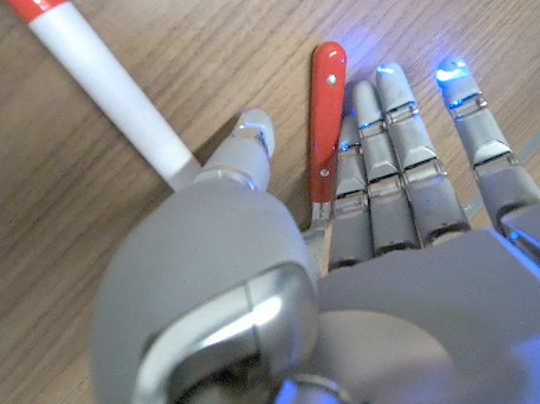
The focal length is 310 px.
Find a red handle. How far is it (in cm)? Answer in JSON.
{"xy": [328, 70], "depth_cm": 15.0}
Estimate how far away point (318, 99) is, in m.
0.16
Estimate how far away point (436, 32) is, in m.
0.18
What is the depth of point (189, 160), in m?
0.14
